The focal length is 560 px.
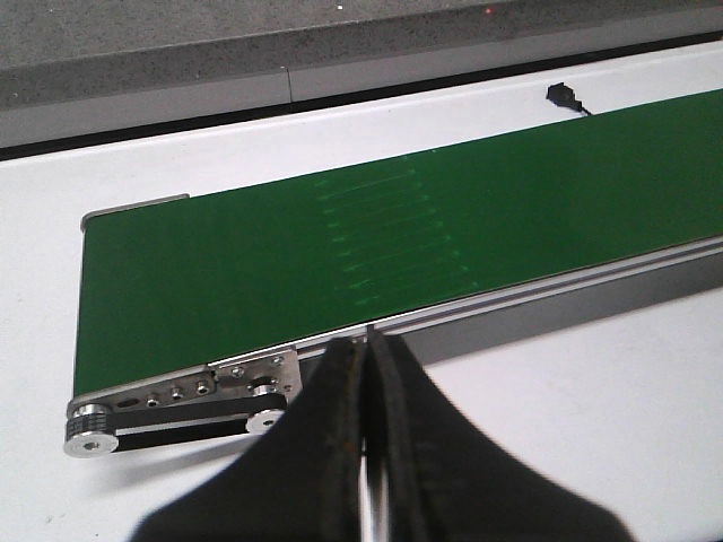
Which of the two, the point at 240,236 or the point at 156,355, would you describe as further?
the point at 240,236

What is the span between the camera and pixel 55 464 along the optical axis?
0.365 m

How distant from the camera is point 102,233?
1.333 ft

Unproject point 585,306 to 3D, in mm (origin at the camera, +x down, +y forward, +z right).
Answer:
(46, 444, 177)

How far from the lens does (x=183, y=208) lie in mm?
424

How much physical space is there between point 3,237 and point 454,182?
39.9 cm

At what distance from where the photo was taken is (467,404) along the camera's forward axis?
15.38 inches

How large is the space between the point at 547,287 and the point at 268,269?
19.0 cm

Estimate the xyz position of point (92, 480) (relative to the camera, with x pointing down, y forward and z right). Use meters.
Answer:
(0.148, 0.359, -0.172)

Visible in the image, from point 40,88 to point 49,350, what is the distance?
0.864ft

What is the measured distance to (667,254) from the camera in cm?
38.8

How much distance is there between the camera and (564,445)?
370 mm

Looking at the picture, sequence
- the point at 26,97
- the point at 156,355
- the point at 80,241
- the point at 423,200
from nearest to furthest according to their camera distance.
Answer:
the point at 156,355 < the point at 423,200 < the point at 80,241 < the point at 26,97

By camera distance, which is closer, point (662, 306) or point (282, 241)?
point (282, 241)

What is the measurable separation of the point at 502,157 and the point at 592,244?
0.353ft

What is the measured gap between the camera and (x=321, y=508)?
0.183 ft

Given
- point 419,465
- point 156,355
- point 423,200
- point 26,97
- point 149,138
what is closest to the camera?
point 419,465

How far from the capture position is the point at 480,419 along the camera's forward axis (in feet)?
1.258

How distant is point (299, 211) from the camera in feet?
1.379

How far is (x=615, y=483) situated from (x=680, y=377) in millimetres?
100

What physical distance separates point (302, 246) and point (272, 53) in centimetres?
26.6

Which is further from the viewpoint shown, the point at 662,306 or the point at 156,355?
the point at 662,306

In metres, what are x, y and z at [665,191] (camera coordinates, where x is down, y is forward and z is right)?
(-0.044, 0.434, 0.234)
